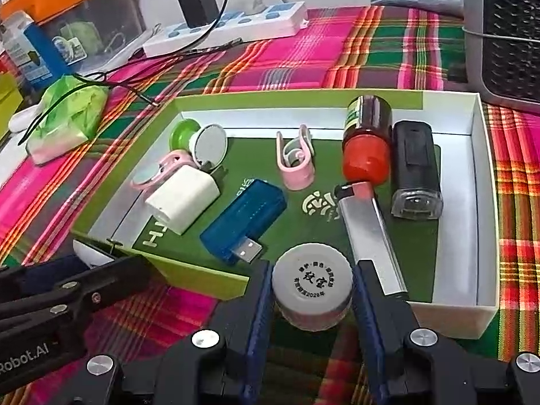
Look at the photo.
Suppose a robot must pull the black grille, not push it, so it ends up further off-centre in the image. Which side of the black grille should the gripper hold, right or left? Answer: Right
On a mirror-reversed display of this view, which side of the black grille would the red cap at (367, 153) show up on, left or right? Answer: Right
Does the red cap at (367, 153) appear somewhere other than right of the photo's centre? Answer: No
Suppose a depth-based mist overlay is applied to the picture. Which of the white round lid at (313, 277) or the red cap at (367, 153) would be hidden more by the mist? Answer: The red cap
